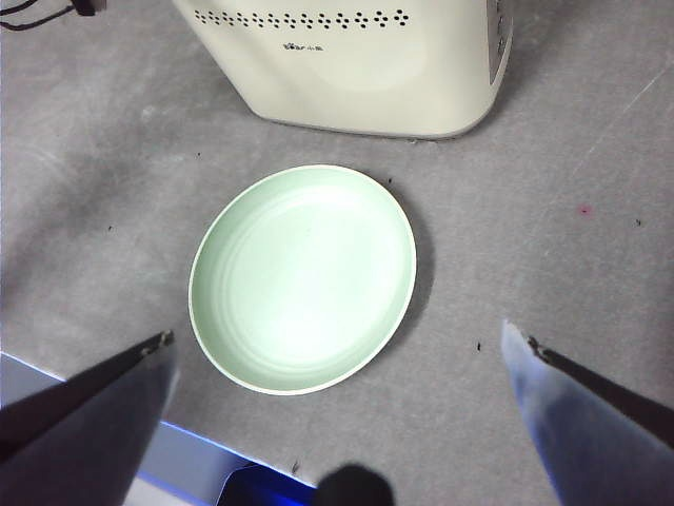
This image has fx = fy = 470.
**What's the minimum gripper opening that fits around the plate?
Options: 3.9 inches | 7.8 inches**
7.8 inches

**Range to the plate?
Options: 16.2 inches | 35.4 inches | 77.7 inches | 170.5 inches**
16.2 inches

